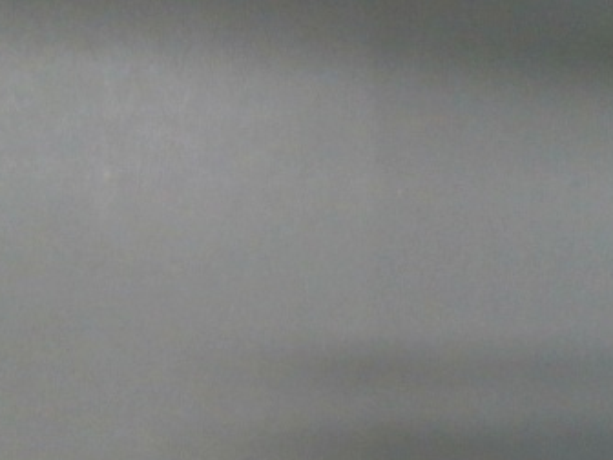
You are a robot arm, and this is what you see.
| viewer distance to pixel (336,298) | 22.5in |
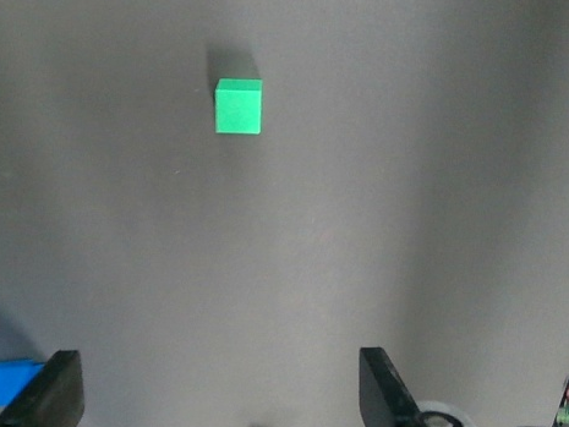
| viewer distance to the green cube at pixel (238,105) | 14.5in |
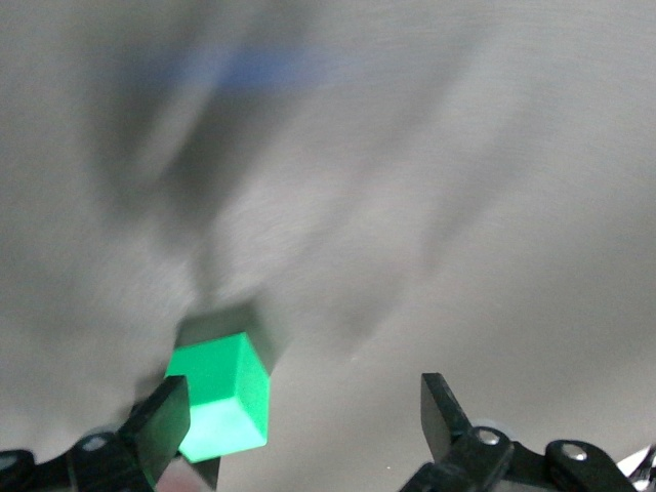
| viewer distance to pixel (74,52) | 4.5in |
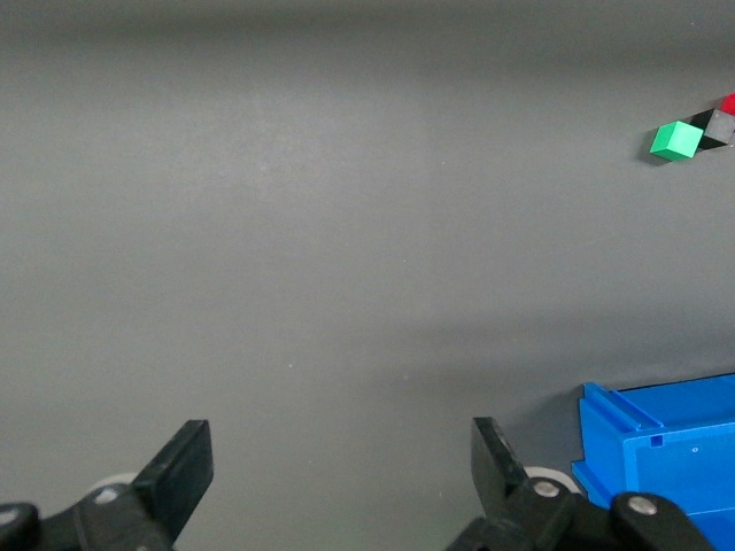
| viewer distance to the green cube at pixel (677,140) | 21.0in |
